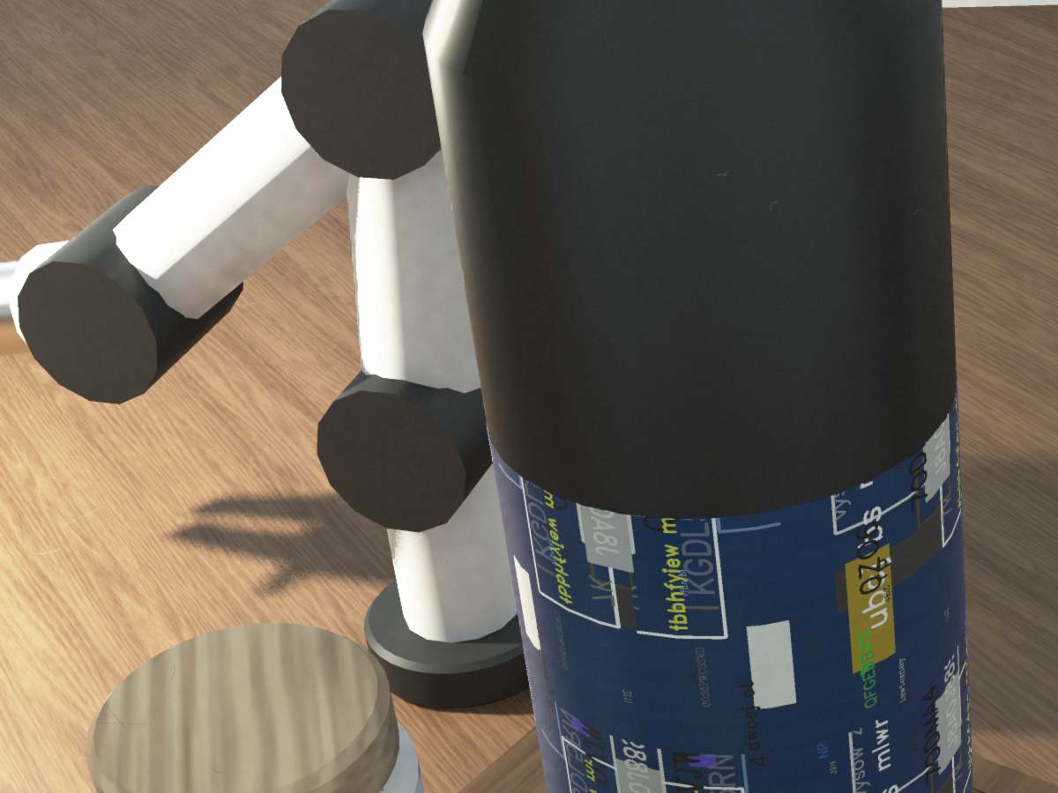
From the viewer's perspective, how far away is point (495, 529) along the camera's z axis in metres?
1.365

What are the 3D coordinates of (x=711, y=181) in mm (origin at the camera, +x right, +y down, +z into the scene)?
(28, -34, 336)

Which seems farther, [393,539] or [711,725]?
[393,539]

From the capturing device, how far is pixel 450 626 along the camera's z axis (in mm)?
1381

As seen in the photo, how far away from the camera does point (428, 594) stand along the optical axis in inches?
54.04

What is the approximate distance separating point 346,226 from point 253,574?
0.583 m

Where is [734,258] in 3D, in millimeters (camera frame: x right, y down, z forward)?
(33, -22, 342)

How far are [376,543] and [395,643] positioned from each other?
0.181m

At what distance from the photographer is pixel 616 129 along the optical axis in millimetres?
333

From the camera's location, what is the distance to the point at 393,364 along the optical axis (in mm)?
1287

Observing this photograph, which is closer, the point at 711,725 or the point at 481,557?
the point at 711,725

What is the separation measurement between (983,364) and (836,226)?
53.62 inches

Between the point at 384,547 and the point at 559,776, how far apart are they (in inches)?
44.85

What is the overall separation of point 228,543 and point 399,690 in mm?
257

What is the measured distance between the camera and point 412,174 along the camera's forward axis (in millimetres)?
1216

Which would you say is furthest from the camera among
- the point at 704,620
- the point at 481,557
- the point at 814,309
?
the point at 481,557

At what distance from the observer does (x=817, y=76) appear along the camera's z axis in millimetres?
332

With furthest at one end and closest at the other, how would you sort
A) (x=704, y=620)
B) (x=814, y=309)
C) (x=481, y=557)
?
1. (x=481, y=557)
2. (x=704, y=620)
3. (x=814, y=309)

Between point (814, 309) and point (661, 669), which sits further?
point (661, 669)

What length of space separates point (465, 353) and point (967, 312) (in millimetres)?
604

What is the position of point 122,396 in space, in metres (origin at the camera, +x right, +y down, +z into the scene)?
(-0.255, 0.000, 1.347)

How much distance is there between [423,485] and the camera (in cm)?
130.4

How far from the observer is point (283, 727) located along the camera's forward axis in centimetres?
39.4
